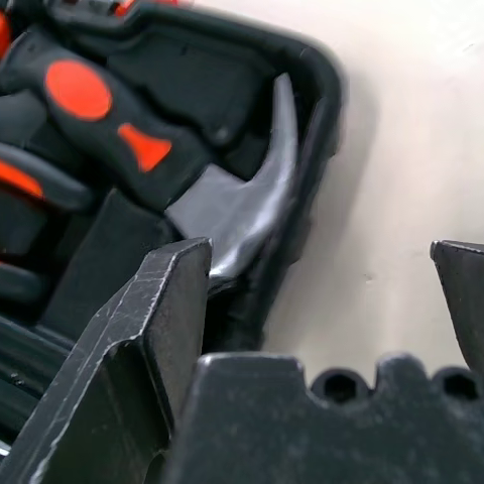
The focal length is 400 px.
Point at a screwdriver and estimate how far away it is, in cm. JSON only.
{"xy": [154, 156], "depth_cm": 14.1}
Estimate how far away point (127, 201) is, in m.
0.149
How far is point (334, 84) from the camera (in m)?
0.132
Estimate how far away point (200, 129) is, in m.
0.145
